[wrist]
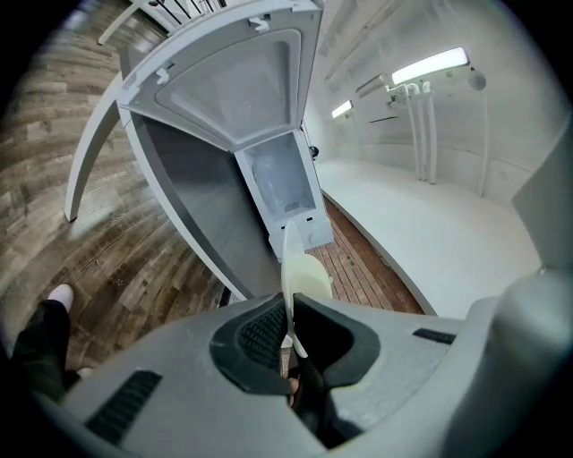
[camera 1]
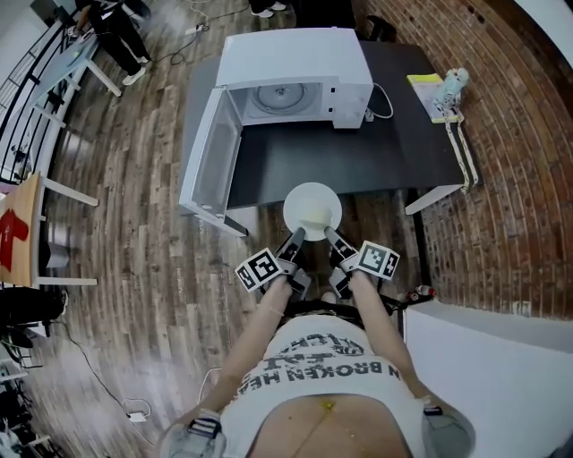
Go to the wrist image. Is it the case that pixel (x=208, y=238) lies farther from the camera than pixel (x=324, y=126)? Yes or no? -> No
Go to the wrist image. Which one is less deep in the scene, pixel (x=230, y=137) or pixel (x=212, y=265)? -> Pixel (x=212, y=265)
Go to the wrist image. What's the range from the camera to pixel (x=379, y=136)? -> 2.421 m
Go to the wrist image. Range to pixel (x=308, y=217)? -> 0.514 m
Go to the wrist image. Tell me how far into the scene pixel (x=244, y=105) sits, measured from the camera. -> 0.197 m
